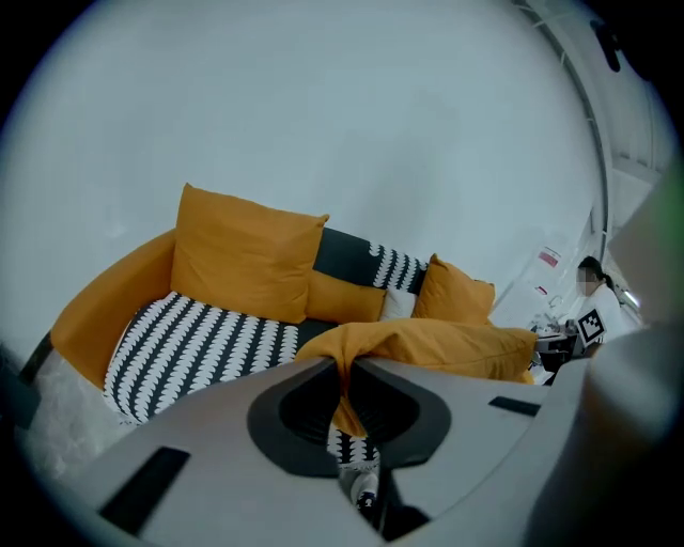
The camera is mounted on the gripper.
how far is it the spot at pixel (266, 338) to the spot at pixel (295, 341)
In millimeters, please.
approximately 88 millimeters
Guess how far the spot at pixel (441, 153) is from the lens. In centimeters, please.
approximately 50 centimeters
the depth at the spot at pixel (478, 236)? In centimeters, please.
approximately 70 centimeters
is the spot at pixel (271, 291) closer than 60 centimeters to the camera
yes
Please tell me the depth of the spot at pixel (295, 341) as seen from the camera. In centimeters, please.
approximately 47 centimeters
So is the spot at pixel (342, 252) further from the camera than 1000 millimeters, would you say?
no
